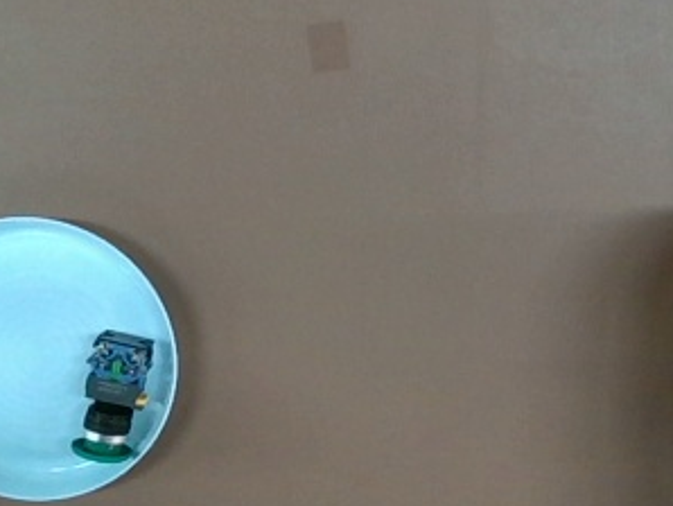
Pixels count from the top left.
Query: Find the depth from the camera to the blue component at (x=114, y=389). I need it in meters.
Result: 0.544
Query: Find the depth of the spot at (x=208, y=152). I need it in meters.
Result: 0.556
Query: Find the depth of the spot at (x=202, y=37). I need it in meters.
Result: 0.547
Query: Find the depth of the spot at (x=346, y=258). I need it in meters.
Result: 0.563
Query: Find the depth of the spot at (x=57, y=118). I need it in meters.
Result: 0.554
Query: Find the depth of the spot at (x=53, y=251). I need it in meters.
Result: 0.562
